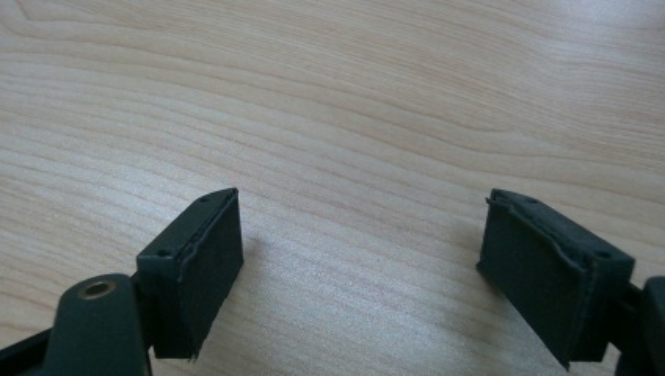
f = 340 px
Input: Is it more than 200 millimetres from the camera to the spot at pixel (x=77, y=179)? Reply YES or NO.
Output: NO
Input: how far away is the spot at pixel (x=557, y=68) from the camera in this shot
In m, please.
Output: Estimated at 0.142 metres.
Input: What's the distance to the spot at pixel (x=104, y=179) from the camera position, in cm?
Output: Approximately 11.7 centimetres.
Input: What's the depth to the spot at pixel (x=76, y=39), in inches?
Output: Approximately 6.0 inches.
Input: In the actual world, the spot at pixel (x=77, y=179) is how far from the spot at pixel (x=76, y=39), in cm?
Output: I'd say 7.9 centimetres.
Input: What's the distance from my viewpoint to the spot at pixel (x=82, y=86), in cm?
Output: 13.9 centimetres.
